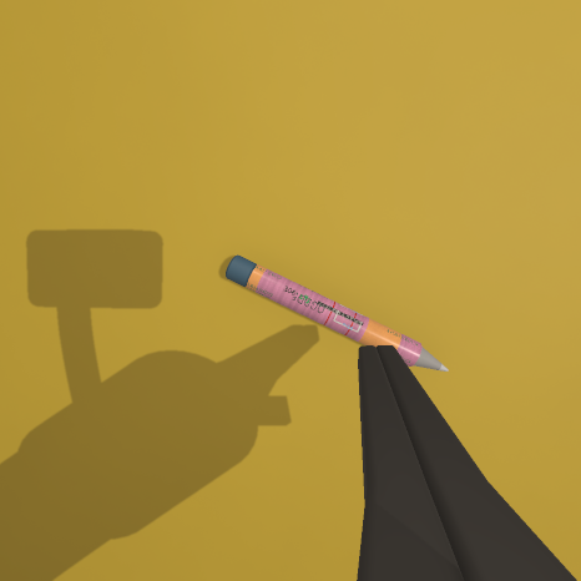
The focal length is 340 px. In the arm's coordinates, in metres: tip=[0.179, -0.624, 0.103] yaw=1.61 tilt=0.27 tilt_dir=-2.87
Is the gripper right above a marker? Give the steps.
Marker: at (327, 312)
Spot straight below the gripper: (364, 330)
Gap right in the picture ~ -0.018 m
Gap up in the picture ~ 0.009 m
Picture right, in the arm's axes = (cos(yaw), sin(yaw)) = (cos(1.61), sin(1.61)) = (-0.039, 0.999)
Picture up, in the arm's axes = (-sin(yaw), cos(yaw)) = (-0.999, -0.039)
Move = gap right * picture right + gap up * picture up = -0.018 * (-0.039, 0.999) + 0.009 * (-0.999, -0.039) = (-0.008, -0.018) m
Target = tip + move = (0.179, -0.624) + (-0.008, -0.018) = (0.171, -0.642) m
Length of the move = sqrt((-0.008)**2 + (-0.018)**2) = 0.01970 m
Lined up (within 0.02 m)? 0.01970 < 0.02, so yes
